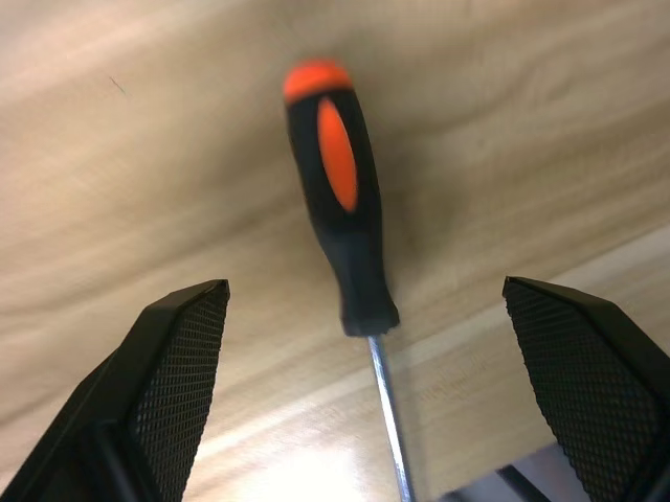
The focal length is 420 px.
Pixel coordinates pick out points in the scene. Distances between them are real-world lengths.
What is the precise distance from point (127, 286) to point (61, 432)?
10.3 centimetres

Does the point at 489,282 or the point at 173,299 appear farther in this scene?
the point at 489,282

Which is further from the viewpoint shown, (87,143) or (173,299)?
(87,143)

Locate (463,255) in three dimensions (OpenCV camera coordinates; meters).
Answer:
(0.047, 0.001, 0.151)

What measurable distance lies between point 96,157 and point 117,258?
0.038m

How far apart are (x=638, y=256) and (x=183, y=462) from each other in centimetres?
16.5

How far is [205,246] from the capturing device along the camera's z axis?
150 mm

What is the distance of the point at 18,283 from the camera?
0.498 feet

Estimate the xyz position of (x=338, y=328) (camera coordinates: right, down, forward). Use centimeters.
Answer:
(0.1, 2.8, 15.3)

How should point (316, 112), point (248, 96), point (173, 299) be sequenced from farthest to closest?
point (248, 96) > point (316, 112) > point (173, 299)

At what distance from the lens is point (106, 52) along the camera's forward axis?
0.487 feet

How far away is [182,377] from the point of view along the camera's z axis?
0.073 m

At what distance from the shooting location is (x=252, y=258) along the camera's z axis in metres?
0.150

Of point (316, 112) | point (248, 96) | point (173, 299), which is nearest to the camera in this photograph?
point (173, 299)

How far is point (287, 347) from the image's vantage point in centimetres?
15.3

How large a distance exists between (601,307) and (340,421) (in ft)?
0.349

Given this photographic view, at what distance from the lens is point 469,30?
14.8 cm

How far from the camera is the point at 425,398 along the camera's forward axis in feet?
0.505

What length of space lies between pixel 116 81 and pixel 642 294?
0.688 ft

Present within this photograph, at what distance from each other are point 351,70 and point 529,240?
90 millimetres

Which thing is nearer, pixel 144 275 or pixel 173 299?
pixel 173 299

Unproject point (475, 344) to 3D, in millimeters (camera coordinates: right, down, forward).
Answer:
(52, 34, 153)

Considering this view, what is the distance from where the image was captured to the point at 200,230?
15.0 centimetres
